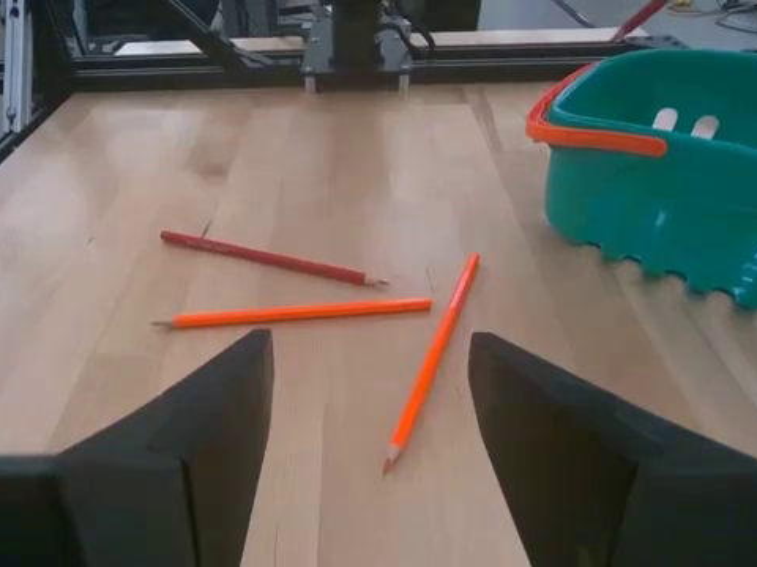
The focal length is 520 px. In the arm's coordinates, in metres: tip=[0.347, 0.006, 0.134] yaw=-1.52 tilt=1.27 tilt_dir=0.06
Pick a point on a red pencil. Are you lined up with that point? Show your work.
Red pencil: pixel (297, 265)
Going straight down, the gripper lands: below the image
Error right in the image ≈ -0.035 m
Error up in the image ≈ 0.213 m
Image right, in the arm's axes = (cos(yaw), sin(yaw)) = (cos(-1.52), sin(-1.52)) = (0.051, -0.999)
Image up, in the arm's axes = (-sin(yaw), cos(yaw)) = (0.999, 0.051)
Move = error right · image right + error up · image up = -0.035 · (0.051, -0.999) + 0.213 · (0.999, 0.051) = (0.211, 0.046) m
New position = tip + move = (0.347, 0.006) + (0.211, 0.046) = (0.558, 0.052) m
Length of the move = √(0.211² + 0.046²) = 0.216 m
Lined up (within 0.02 m)? 0.216 ≥ 0.02, so no
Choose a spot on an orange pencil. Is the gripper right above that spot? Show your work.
Orange pencil: pixel (426, 375)
Going straight down, the gripper lands: below the image
Error right in the image ≈ 0.039 m
Error up in the image ≈ 0.116 m
Image right, in the arm's axes = (cos(yaw), sin(yaw)) = (cos(-1.52), sin(-1.52)) = (0.051, -0.999)
Image up, in the arm's axes = (-sin(yaw), cos(yaw)) = (0.999, 0.051)
Move = error right · image right + error up · image up = 0.039 · (0.051, -0.999) + 0.116 · (0.999, 0.051) = (0.118, -0.033) m
New position = tip + move = (0.347, 0.006) + (0.118, -0.033) = (0.465, -0.027) m
Length of the move = √(0.118² + (-0.033)²) = 0.123 m
Lined up (within 0.02 m)? 0.123 ≥ 0.02, so no
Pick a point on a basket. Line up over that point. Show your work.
Basket: pixel (633, 199)
Going straight down, the gripper lands: below the image
Error right in the image ≈ 0.169 m
Error up in the image ≈ 0.196 m
Image right, in the arm's axes = (cos(yaw), sin(yaw)) = (cos(-1.52), sin(-1.52)) = (0.051, -0.999)
Image up, in the arm's axes = (-sin(yaw), cos(yaw)) = (0.999, 0.051)
Move = error right · image right + error up · image up = 0.169 · (0.051, -0.999) + 0.196 · (0.999, 0.051) = (0.204, -0.159) m
New position = tip + move = (0.347, 0.006) + (0.204, -0.159) = (0.551, -0.153) m
Length of the move = √(0.204² + (-0.159)²) = 0.259 m
Lined up before the move (within 0.02 m)? 0.259 ≥ 0.02, so no
